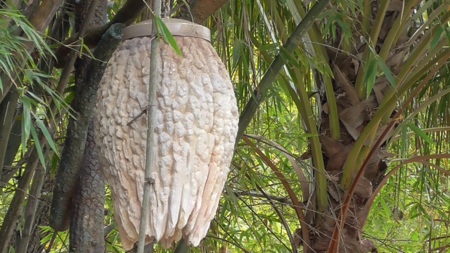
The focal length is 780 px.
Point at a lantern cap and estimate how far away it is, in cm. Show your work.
Location: (171, 26)
Endpoints: (124, 29), (208, 29)
Span in the image = 208 - 124 = 84 px
Physical span: about 19.5 cm
Distance = focal length * physical span / span in the image = 780 * 19.5 / 84 = 181.1 cm
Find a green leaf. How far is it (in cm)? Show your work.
Location: (45, 133)
Endpoints: (32, 111), (58, 153)
Span in the image = sqrt((58 - 32)^2 + (153 - 111)^2) = 49 px
Physical span: about 13.4 cm
Distance = focal length * physical span / span in the image = 780 * 13.4 / 49 = 213.3 cm
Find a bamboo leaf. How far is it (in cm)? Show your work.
Location: (38, 147)
Endpoints: (32, 127), (45, 168)
Span in the image = sqrt((45 - 32)^2 + (168 - 127)^2) = 43 px
Physical span: about 11.9 cm
Distance = focal length * physical span / span in the image = 780 * 11.9 / 43 = 215.9 cm
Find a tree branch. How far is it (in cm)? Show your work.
Location: (80, 128)
Endpoints: (53, 227), (112, 25)
Span in the image = sqrt((112 - 53)^2 + (227 - 25)^2) = 210 px
Physical span: about 61.1 cm
Distance = focal length * physical span / span in the image = 780 * 61.1 / 210 = 226.9 cm
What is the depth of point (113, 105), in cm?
178.1
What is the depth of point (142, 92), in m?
1.760
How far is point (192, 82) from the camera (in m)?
1.765
